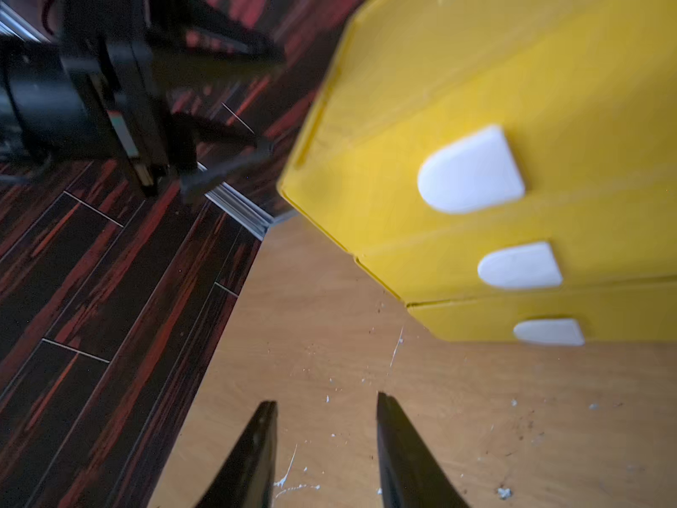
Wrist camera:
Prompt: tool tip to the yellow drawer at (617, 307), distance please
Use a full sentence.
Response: The distance separating the yellow drawer at (617, 307) from the fingertips is 7.3 inches.

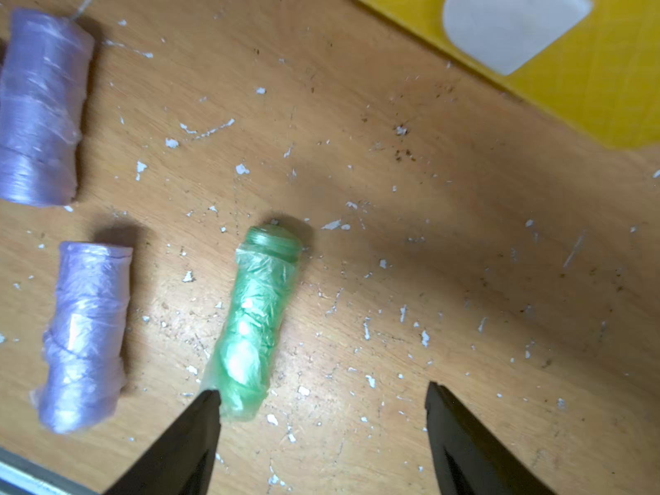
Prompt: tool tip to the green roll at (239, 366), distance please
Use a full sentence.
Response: The distance separating the green roll at (239, 366) from the fingertips is 3.4 inches.

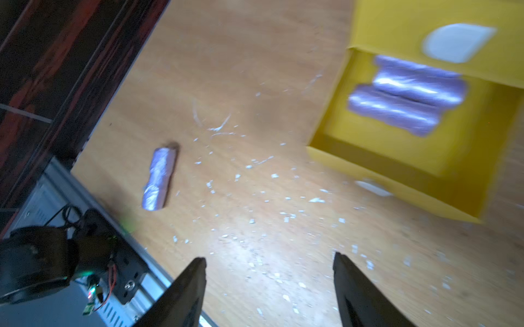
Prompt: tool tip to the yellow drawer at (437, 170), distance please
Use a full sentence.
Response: The distance separating the yellow drawer at (437, 170) from the fingertips is 11.0 inches.

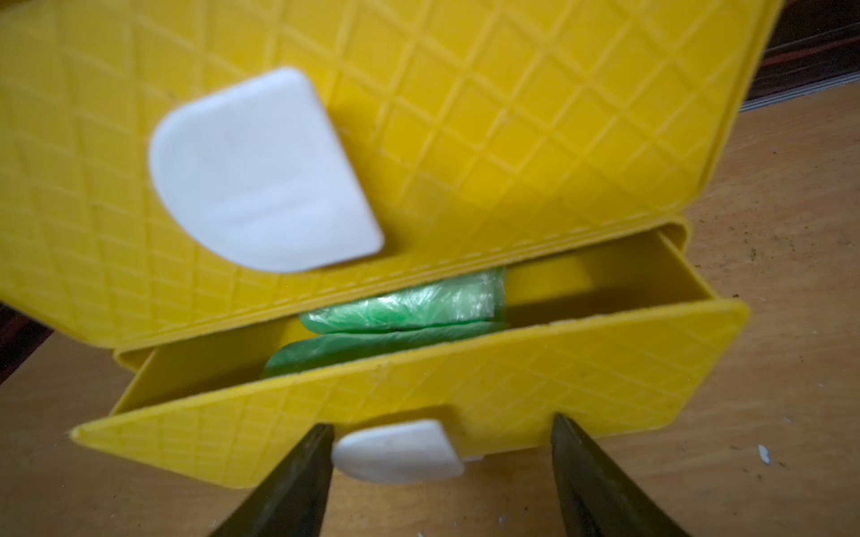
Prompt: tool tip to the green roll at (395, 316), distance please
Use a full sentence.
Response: The distance separating the green roll at (395, 316) from the fingertips is 1.5 inches.

